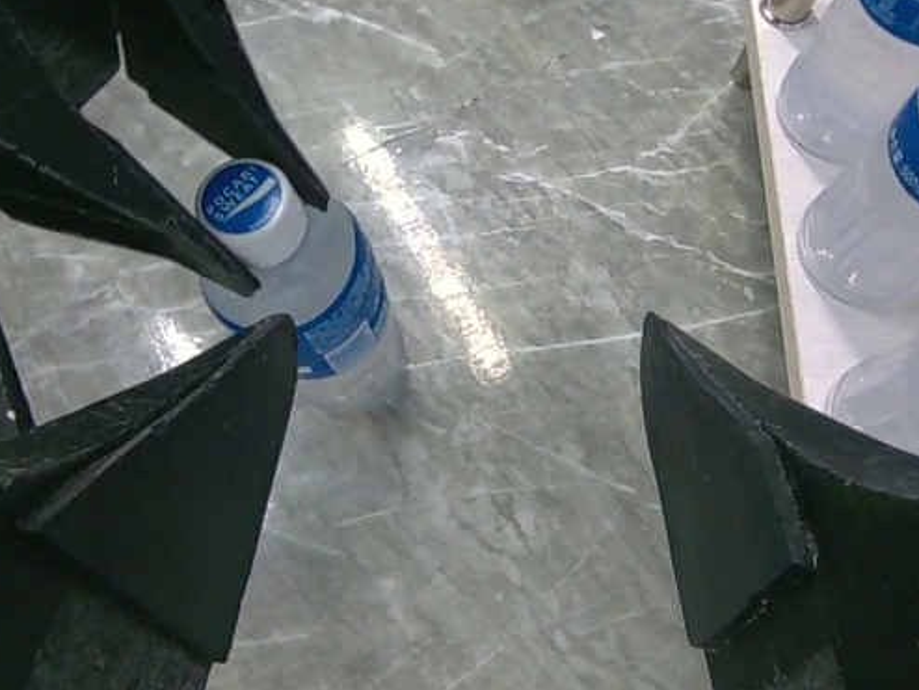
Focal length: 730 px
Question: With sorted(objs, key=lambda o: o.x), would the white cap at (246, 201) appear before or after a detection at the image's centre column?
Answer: Before.

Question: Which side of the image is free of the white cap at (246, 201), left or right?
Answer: Right.

